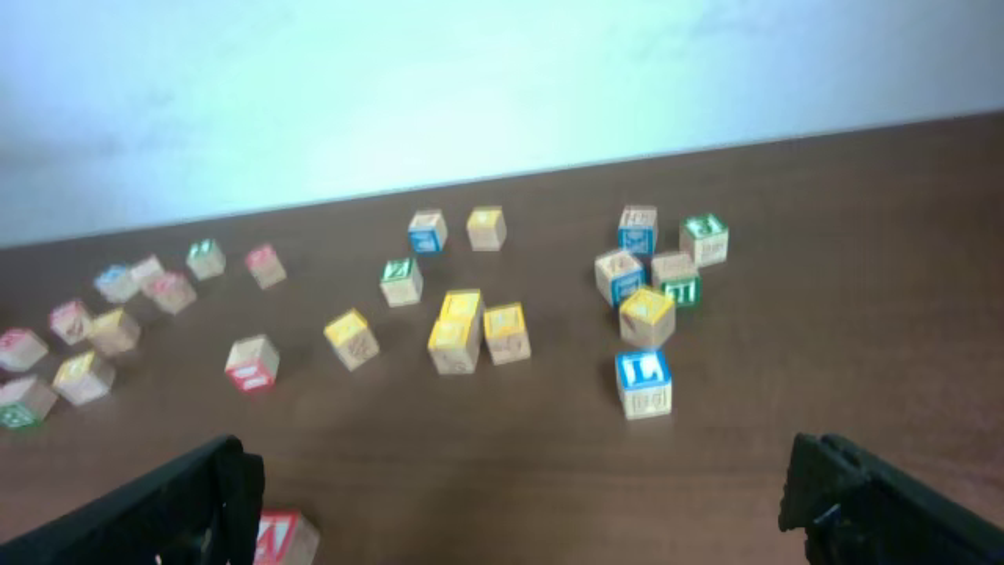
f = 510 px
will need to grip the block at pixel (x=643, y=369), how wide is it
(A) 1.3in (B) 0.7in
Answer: (A)
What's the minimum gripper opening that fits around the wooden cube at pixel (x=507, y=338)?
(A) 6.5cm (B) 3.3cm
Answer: (B)
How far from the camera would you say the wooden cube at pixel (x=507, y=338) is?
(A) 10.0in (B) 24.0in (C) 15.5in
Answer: (C)
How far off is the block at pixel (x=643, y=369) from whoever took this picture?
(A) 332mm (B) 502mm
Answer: (A)
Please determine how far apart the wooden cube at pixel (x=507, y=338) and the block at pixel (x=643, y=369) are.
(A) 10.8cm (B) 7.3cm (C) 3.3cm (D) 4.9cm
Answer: (A)
